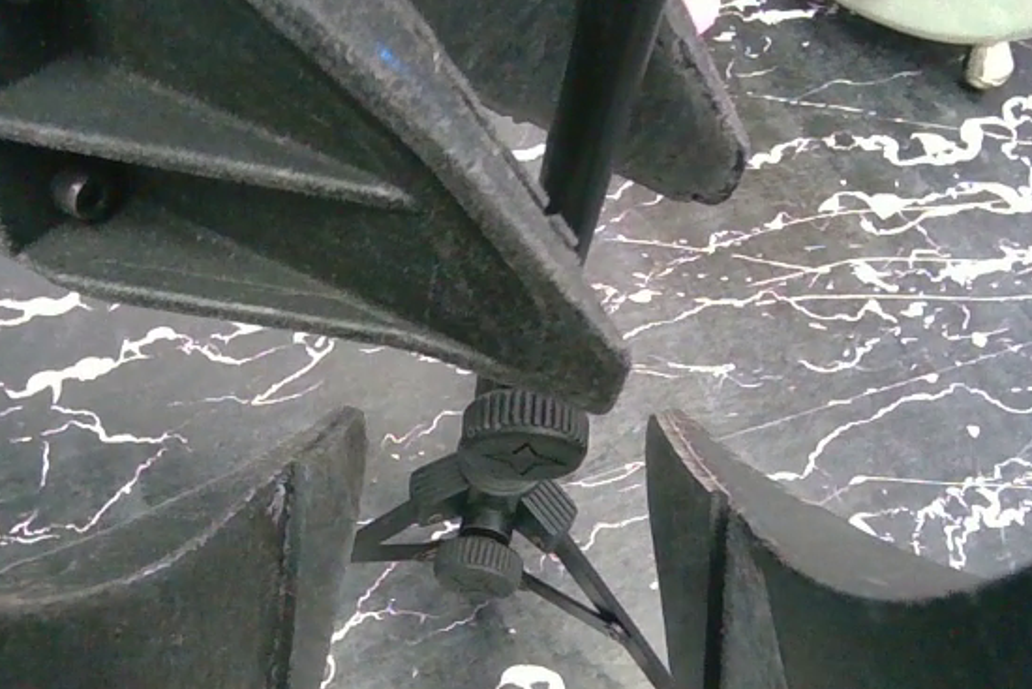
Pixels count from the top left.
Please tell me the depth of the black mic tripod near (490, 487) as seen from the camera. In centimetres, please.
19.1 cm.
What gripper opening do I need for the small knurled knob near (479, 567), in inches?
0.8 in.
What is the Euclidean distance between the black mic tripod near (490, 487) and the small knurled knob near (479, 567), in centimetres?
2.0 cm.
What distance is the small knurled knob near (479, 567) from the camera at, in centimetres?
19.4 cm.
